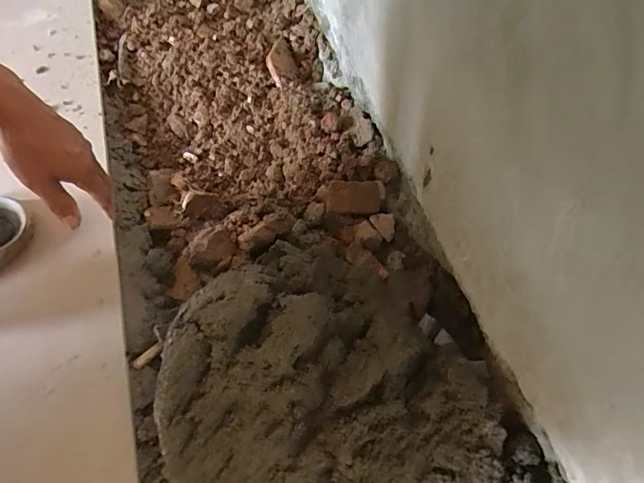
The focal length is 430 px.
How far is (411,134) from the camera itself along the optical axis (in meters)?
0.47

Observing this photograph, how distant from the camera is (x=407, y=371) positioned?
42.3cm

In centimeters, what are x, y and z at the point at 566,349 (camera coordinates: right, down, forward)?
(16.8, 7.5, 29.2)

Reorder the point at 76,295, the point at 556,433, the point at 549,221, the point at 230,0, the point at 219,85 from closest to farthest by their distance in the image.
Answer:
the point at 549,221 → the point at 556,433 → the point at 76,295 → the point at 219,85 → the point at 230,0

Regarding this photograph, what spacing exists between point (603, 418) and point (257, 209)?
419mm

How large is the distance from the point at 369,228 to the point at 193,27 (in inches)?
18.80

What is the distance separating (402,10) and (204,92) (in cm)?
35.8

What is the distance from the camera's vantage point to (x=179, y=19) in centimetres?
74.2

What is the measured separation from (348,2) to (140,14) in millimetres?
423

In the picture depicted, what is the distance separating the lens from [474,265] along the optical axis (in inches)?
15.62

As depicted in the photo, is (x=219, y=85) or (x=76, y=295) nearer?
(x=76, y=295)

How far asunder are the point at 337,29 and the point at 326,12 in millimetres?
46

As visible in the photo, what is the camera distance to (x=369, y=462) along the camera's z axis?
0.39 m

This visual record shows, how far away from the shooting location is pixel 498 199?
1.105ft

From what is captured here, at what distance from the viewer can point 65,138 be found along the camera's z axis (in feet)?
1.36

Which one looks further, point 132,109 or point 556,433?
point 132,109

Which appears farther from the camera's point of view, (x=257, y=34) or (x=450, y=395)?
(x=257, y=34)

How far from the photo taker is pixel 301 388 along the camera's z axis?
0.41 m

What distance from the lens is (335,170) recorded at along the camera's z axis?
582 millimetres

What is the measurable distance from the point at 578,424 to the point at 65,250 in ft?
1.82

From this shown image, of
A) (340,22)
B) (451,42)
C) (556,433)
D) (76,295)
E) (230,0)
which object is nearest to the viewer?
(556,433)

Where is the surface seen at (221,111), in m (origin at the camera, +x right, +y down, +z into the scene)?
(-0.150, -0.195, 0.650)

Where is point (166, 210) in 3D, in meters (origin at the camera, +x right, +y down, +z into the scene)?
(-0.210, -0.041, 0.592)
